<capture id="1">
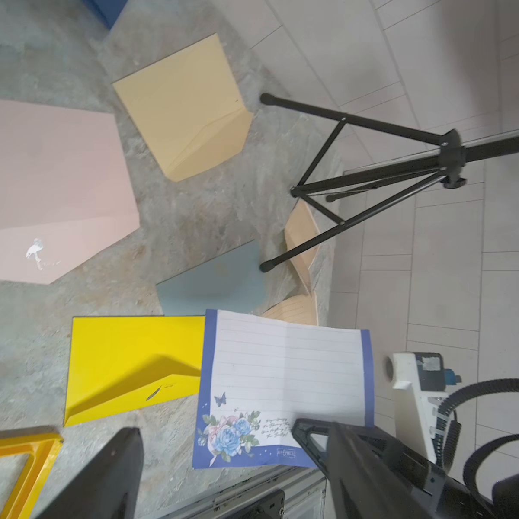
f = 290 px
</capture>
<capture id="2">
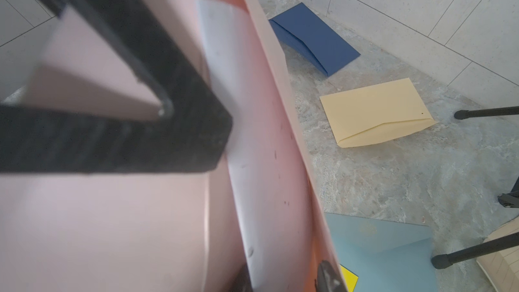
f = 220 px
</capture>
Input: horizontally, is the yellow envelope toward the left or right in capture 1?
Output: Left.
